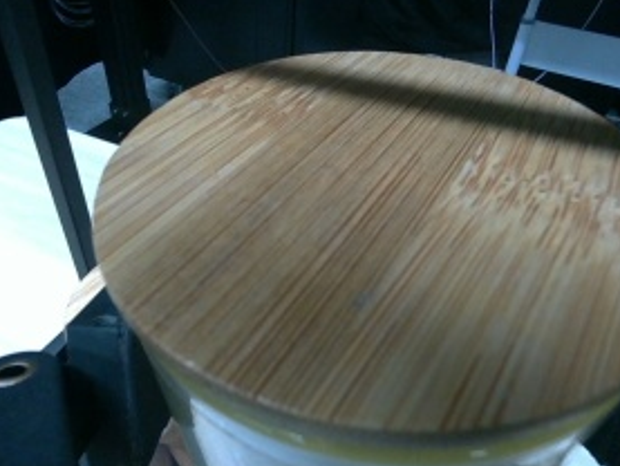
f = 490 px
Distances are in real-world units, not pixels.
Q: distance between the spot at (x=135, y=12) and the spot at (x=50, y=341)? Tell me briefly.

Roughly 1.34 m in a straight line.

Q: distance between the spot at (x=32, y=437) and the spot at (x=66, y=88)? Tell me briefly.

Roughly 1.76 m in a straight line.

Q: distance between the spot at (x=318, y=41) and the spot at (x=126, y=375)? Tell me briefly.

Roughly 1.76 m in a straight line.

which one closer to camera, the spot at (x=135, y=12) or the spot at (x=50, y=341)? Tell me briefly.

The spot at (x=50, y=341) is closer to the camera.

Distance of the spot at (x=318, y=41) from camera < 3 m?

Yes

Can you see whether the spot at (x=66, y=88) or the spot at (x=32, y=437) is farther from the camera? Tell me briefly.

My answer is the spot at (x=66, y=88).

